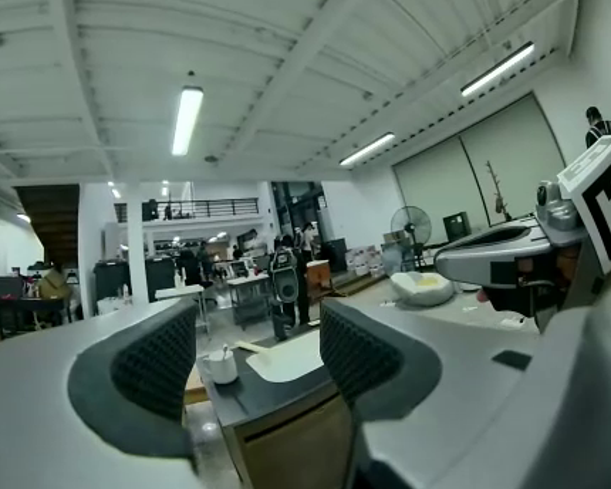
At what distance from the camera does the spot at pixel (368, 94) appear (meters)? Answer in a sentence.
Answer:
The range from the camera to the spot at pixel (368, 94) is 2.42 m.
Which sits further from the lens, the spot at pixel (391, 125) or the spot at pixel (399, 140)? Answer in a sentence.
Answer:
Out of the spot at pixel (399, 140) and the spot at pixel (391, 125), the one further from the camera is the spot at pixel (399, 140).
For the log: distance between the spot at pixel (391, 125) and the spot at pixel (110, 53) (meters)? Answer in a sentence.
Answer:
From the spot at pixel (391, 125) to the spot at pixel (110, 53) it is 4.25 m.
